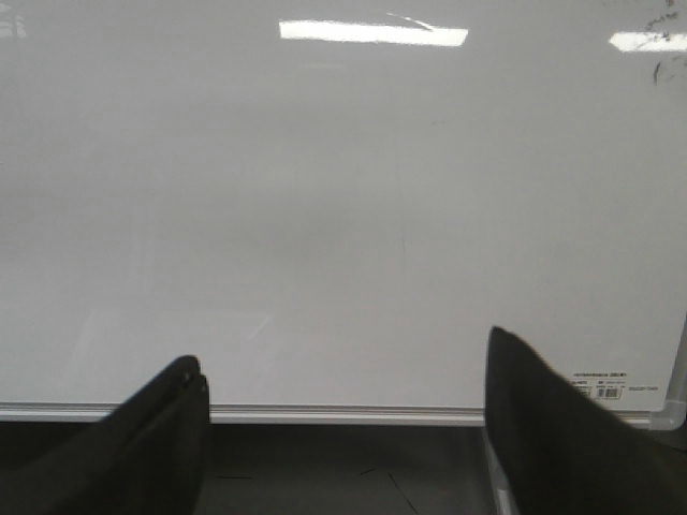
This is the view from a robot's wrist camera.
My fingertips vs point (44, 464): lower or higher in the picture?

higher

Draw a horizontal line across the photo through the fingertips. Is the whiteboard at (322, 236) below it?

no

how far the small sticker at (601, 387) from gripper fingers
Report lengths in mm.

~423 mm

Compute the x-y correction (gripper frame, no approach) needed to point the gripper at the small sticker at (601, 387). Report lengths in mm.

222 mm right; 208 mm down

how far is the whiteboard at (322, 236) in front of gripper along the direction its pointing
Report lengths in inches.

~11.4 in

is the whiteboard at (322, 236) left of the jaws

yes

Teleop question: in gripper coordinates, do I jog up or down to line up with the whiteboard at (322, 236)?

down

